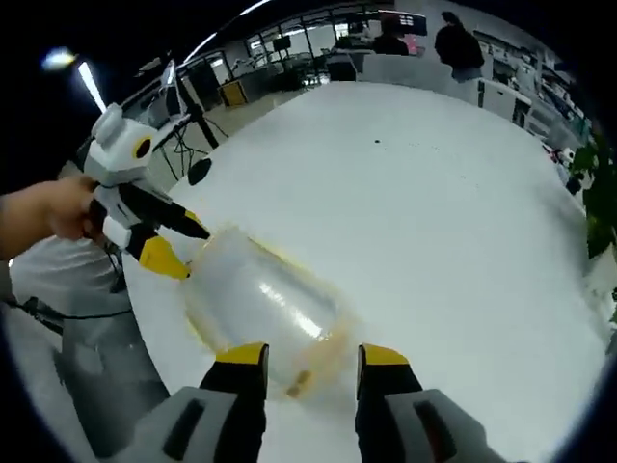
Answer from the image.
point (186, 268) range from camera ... 16.0 centimeters
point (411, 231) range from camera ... 23.9 centimeters
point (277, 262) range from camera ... 26.0 centimeters
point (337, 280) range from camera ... 23.1 centimeters
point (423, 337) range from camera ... 16.9 centimeters
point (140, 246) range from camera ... 13.2 centimeters
